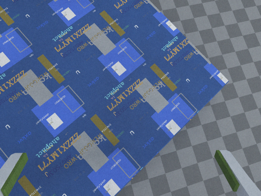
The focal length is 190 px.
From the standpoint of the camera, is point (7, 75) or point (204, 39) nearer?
point (7, 75)

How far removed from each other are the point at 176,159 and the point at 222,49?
10.9 cm

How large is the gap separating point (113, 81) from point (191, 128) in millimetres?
76

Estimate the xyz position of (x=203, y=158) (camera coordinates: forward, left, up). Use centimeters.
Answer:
(15.7, -5.9, -4.9)

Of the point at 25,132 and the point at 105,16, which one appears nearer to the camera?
the point at 25,132

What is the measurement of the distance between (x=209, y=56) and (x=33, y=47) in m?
0.15

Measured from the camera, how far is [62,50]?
0.463 ft

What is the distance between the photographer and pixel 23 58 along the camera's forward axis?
13.7 cm

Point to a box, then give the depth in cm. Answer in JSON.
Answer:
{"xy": [93, 91], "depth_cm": 13.7}

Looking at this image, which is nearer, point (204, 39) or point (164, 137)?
point (164, 137)

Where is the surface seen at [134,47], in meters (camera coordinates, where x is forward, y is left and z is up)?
(0.148, -0.003, 0.039)

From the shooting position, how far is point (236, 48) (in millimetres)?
183

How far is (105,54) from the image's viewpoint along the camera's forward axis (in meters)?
0.14

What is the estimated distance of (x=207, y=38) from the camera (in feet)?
0.59

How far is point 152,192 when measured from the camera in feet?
0.48

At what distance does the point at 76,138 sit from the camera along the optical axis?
0.13 metres

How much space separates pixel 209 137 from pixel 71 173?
112mm

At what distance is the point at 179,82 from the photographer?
0.477 ft
